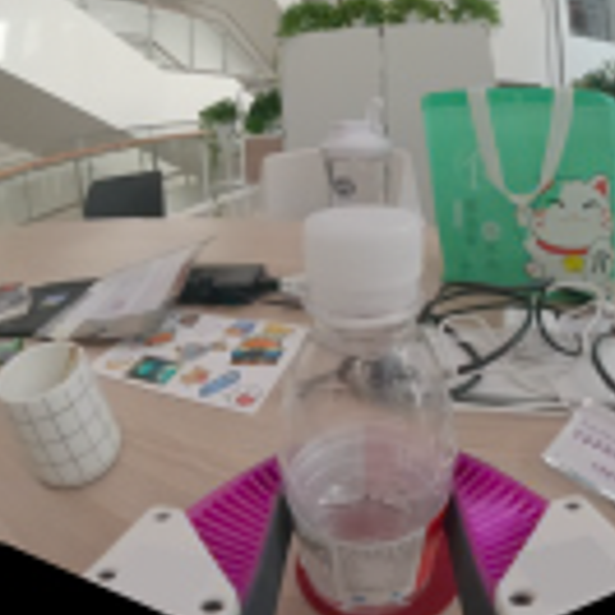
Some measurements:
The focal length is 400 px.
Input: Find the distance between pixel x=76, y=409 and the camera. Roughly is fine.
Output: It's roughly 23 cm from the lens.
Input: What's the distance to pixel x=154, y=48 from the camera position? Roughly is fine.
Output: 403 cm or so.
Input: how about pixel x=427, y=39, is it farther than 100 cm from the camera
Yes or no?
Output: yes
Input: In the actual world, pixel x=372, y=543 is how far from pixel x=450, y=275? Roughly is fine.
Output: Roughly 45 cm.
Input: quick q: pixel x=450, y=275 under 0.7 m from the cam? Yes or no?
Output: yes
